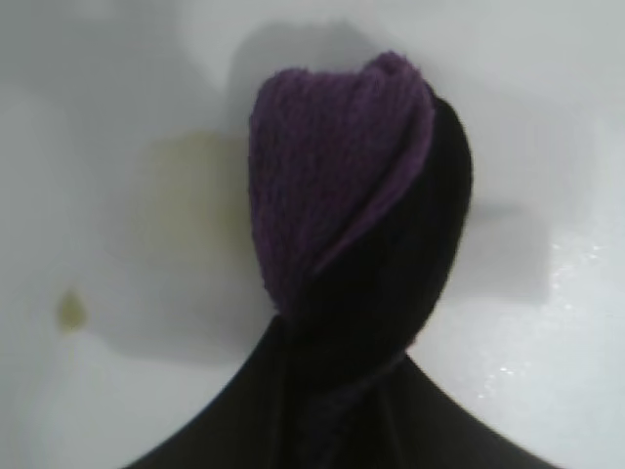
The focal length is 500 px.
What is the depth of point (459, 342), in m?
0.135
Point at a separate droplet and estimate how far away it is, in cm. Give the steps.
Pixel: (71, 309)
Edges: (62, 295), (77, 331)
Span in the image = sqrt((77 - 62)^2 + (331 - 295)^2) = 39 px
True span: about 1.1 cm
Distance = focal length * true span / span in the image = 500 * 1.1 / 39 = 14.1 cm
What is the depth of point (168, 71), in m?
0.124
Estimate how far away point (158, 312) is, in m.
0.139
